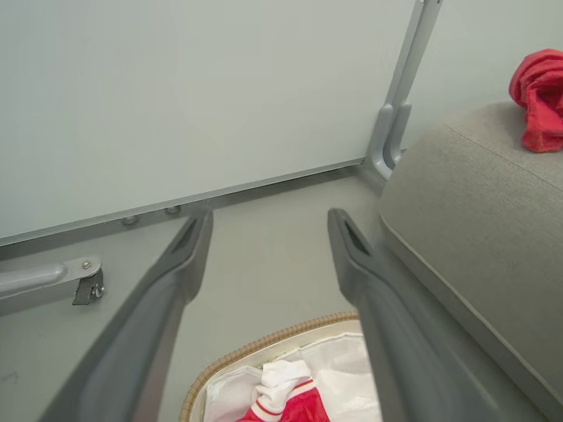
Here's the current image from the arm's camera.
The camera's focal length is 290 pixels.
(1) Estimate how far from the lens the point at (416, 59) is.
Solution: Approximately 69.6 cm
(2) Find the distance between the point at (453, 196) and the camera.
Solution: Approximately 44.9 cm
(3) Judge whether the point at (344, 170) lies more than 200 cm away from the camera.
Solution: No
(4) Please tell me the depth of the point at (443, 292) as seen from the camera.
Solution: Approximately 51.9 cm
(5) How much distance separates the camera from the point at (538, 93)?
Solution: Approximately 39.1 cm
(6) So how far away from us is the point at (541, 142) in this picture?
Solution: Approximately 38.2 cm
